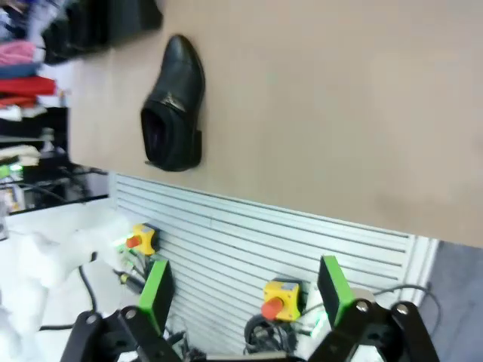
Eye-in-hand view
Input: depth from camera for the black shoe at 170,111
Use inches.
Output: Approximately 17.3 inches.
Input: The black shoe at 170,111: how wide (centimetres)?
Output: 10.0 centimetres or so.
